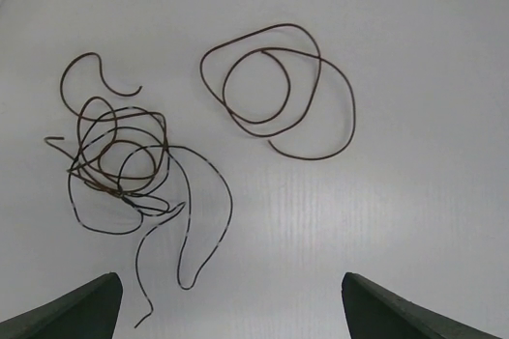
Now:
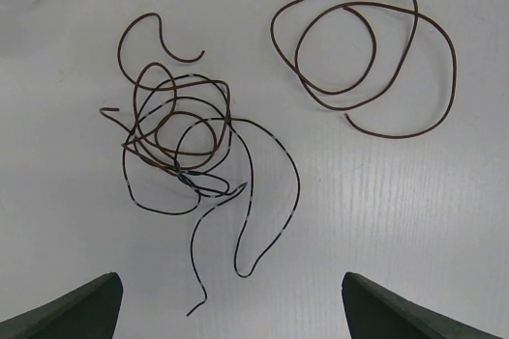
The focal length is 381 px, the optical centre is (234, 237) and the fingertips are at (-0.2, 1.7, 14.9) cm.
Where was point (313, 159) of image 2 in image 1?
[243, 180]
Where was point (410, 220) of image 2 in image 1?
[330, 230]
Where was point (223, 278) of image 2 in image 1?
[167, 291]
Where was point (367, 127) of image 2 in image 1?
[287, 151]
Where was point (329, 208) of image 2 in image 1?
[260, 222]
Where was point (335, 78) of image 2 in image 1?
[258, 110]
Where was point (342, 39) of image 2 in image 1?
[261, 77]
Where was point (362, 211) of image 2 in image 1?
[289, 223]
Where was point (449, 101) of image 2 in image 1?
[352, 129]
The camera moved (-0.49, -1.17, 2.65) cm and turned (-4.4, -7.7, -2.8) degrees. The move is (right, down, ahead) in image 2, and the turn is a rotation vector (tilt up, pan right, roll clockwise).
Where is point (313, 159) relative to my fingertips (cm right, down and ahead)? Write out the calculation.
In image 1: (243, 180)
Lens distortion: small
With the camera's turn undone = (243, 180) rotated by (4.4, 7.7, 2.8) degrees = (299, 151)
Shift in x = 299 - 313 = -14 px
Pixels from centre = 299 - 234 = 65 px
Depth = (focal length · move right - pixels from centre · move ahead) / shift = (381 · (-0.49) - 65 · 2.65) / (-14) = (-186.69 - 172.25) / (-14) = -358.94 / (-14) = 25.6 cm
Right of the camera = (x - centre x) · depth / focal length = (313 - 234) · 25.6 / 381 = 5.3 cm
Down from the camera = (y - centre y) · depth / focal length = (159 - 237) · 25.6 / 381 = -5.2 cm
Offset = (right, down, depth) - fingertips = (5.3, -5.2, 25.6) - (-0.2, 1.7, 14.9) = (5.5, -6.9, 10.7) cm
Between the fingers? no
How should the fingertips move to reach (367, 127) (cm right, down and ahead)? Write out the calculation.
In image 1: (287, 151)
Lens distortion: small
With the camera's turn undone = (287, 151) rotated by (4.4, 7.7, 2.8) degrees = (347, 121)
Shift in x = 347 - 367 = -20 px
Pixels from centre = 347 - 234 = 113 px
Depth = (focal length · move right - pixels from centre · move ahead) / shift = (381 · (-0.49) - 113 · 2.65) / (-20) = (-186.69 - 299.45) / (-20) = -486.14 / (-20) = 24.3 cm
Right of the camera = (x - centre x) · depth / focal length = (367 - 234) · 24.3 / 381 = 8.5 cm
Down from the camera = (y - centre y) · depth / focal length = (127 - 237) · 24.3 / 381 = -7.0 cm
Offset = (right, down, depth) - fingertips = (8.5, -7.0, 24.3) - (-0.2, 1.7, 14.9) = (8.7, -8.7, 9.4) cm
Between the fingers? no
